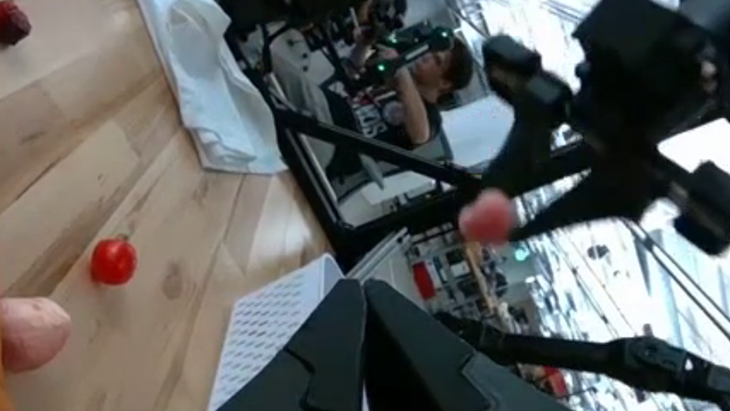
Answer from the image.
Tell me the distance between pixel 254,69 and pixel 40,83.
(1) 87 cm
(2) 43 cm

2

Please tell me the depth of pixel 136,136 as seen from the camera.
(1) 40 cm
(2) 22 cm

1

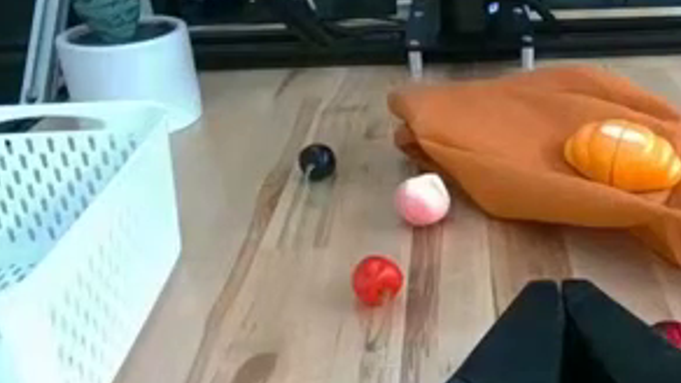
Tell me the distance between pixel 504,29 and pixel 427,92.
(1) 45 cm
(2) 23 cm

2

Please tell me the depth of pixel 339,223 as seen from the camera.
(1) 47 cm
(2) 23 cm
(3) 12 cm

1

